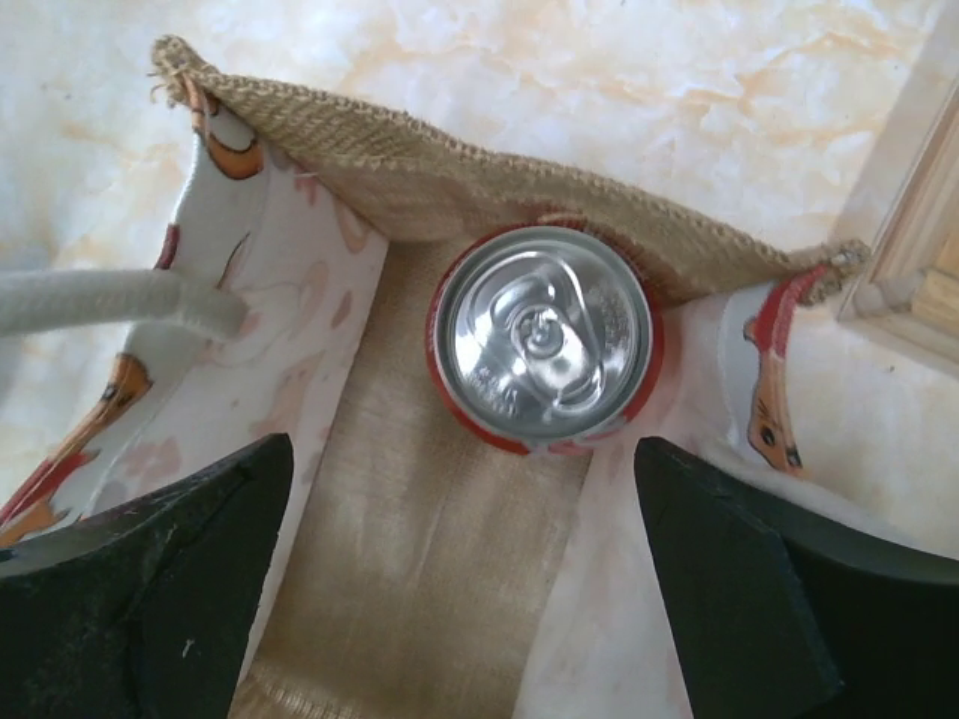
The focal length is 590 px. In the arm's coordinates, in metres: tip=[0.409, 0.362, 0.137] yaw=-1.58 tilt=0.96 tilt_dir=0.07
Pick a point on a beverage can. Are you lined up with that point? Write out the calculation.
Beverage can: at (544, 325)
Where the gripper would land if it went straight down: (468, 442)
Gap right in the picture ≈ 0.020 m
Gap up in the picture ≈ 0.029 m
Picture right, in the arm's axes = (cos(yaw), sin(yaw)) = (cos(-1.58), sin(-1.58)) = (-0.009, -1.000)
Picture up, in the arm's axes = (-sin(yaw), cos(yaw)) = (1.000, -0.009)
Move = gap right × picture right + gap up × picture up = 0.020 × (-0.009, -1.000) + 0.029 × (1.000, -0.009) = (0.029, -0.020) m
Target = tip + move = (0.409, 0.362) + (0.029, -0.020) = (0.438, 0.342) m
Length of the move = √(0.029² + (-0.020)²) = 0.035 m
Lined up (within 0.02 m)? 0.035 ≥ 0.02, so no
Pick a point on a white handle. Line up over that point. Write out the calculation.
White handle: at (65, 298)
Where the gripper would land if it went straight down: (468, 442)
Gap right in the picture ≈ -0.063 m
Gap up in the picture ≈ 0.027 m
Picture right, in the arm's axes = (cos(yaw), sin(yaw)) = (cos(-1.58), sin(-1.58)) = (-0.009, -1.000)
Picture up, in the arm's axes = (-sin(yaw), cos(yaw)) = (1.000, -0.009)
Move = gap right × picture right + gap up × picture up = -0.063 × (-0.009, -1.000) + 0.027 × (1.000, -0.009) = (0.028, 0.063) m
Target = tip + move = (0.409, 0.362) + (0.028, 0.063) = (0.437, 0.425) m
Length of the move = √(0.028² + 0.063²) = 0.069 m
Lined up to begin with (within 0.02 m)? 0.069 ≥ 0.02, so no
